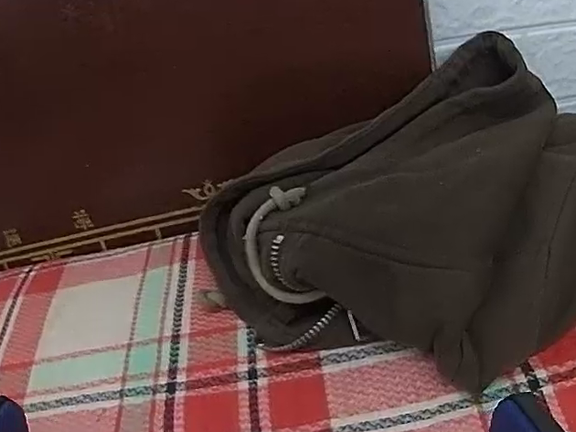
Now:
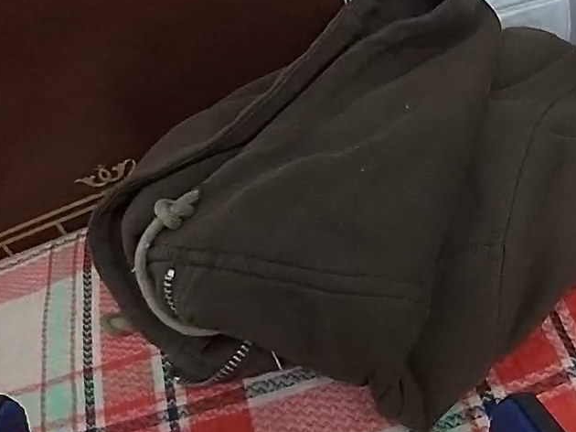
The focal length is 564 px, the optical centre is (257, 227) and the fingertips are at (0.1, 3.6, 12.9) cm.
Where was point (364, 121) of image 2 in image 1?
[442, 158]
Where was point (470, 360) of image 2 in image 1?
[518, 337]
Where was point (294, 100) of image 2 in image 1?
[387, 138]
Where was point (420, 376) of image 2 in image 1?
[476, 343]
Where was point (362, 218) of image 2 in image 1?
[439, 215]
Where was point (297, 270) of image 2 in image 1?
[386, 246]
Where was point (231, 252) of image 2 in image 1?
[334, 225]
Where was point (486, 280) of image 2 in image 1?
[534, 276]
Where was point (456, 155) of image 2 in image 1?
[514, 184]
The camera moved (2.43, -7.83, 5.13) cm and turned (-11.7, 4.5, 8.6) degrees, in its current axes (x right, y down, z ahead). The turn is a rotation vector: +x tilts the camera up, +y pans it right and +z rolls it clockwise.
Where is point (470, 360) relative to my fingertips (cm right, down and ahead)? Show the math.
Match in image 1: (518, 337)
Lens distortion: large, but it mostly cancels out here
With the camera's turn undone = (518, 337) rotated by (11.7, -4.5, -8.6) degrees = (468, 184)
Parallax in y = 184 - 360 = -176 px
Pixels from centre = 184 - 227 = -43 px
Depth = (focal length * move down - pixels from centre * move ahead) / parallax = (564 * (-7.83) - (-43) * 5.13) / (-176) = (-4416.12 - (-220.59)) / (-176) = -4195.53 / (-176) = 23.8 cm
Right of the camera ≈ 9.7 cm
Down from the camera ≈ 6.1 cm
Offset = (right, down, depth) - fingertips = (9.7, 6.1, 23.8) - (0.1, 3.6, 12.9) = (9.6, 2.5, 10.9) cm
Between the fingers? no
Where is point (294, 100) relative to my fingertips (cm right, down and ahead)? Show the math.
Match in image 1: (387, 138)
Lens distortion: small
With the camera's turn undone = (387, 138) rotated by (11.7, -4.5, -8.6) degrees = (323, 0)
Parallax in y = 0 - 100 = -100 px
Pixels from centre = 0 - 227 = -227 px
Depth = (focal length * move down - pixels from centre * move ahead) / parallax = (564 * (-7.83) - (-227) * 5.13) / (-100) = (-4416.12 - (-1164.51)) / (-100) = -3251.61 / (-100) = 32.5 cm
Right of the camera ≈ 2.2 cm
Down from the camera ≈ -7.5 cm
Offset = (right, down, depth) - fingertips = (2.2, -7.5, 32.5) - (0.1, 3.6, 12.9) = (2.1, -11.1, 19.6) cm
Between the fingers? no
